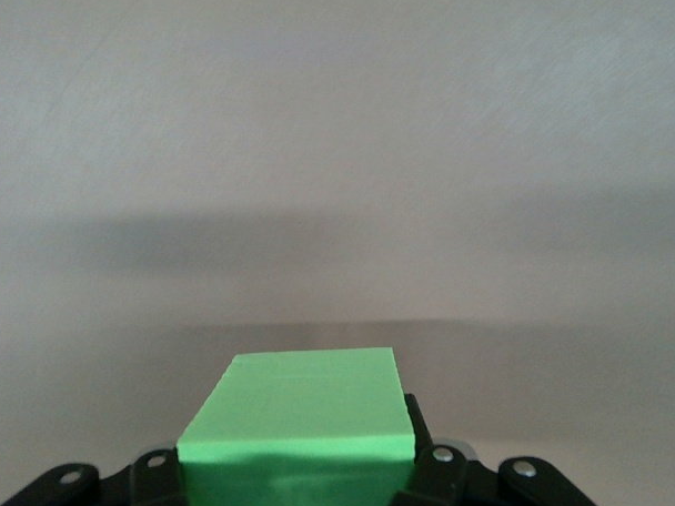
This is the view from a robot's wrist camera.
[request] Does the green block located at (301, 424) fall at a range of less than 5cm from the camera?
a) No
b) Yes
[reply] a)
[request] How far is point (83, 435) from where the picture was taken?
a) 16cm
b) 25cm
[reply] b)
[request] How far do you reckon point (229, 215) is from point (41, 108)?
a) 11cm
b) 22cm
[reply] a)
